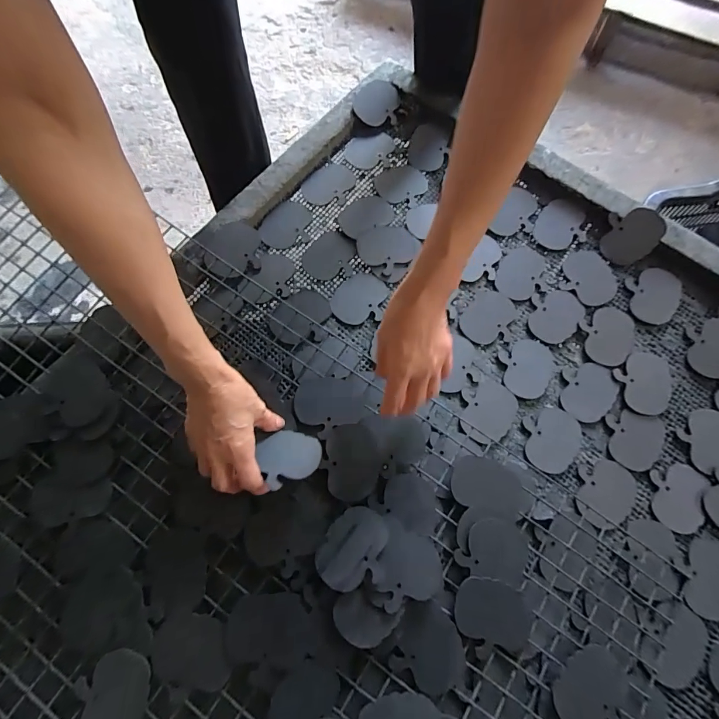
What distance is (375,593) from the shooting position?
1.185ft

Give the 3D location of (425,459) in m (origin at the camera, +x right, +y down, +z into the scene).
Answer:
(0.075, 0.114, 0.425)

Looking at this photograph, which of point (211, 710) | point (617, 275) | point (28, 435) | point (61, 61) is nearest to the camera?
point (61, 61)

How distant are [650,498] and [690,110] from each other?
951 millimetres

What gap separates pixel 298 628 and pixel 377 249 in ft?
1.459

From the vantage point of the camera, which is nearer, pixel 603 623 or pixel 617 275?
pixel 603 623

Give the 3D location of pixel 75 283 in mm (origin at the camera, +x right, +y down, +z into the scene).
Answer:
(-344, -92, 454)

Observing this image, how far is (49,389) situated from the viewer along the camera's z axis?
0.432 metres

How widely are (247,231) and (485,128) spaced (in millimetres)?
356

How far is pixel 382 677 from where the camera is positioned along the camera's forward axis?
0.358 m

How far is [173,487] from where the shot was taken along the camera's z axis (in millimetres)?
411

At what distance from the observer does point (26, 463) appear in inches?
16.32

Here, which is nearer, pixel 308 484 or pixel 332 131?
pixel 308 484

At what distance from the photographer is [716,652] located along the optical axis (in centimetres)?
37.7

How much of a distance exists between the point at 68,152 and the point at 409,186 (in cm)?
42.7

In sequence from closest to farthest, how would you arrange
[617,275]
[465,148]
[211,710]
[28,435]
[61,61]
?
[61,61] < [465,148] < [211,710] < [28,435] < [617,275]

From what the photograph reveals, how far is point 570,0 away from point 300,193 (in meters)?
0.404

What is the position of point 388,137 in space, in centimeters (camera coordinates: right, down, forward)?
(4.5, -33.9, 56.4)

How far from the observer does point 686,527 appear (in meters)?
0.417

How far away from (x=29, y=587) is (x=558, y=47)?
0.629 metres

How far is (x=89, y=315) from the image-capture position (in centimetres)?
45.3

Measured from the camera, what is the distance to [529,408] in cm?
46.6

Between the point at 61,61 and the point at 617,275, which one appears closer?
the point at 61,61
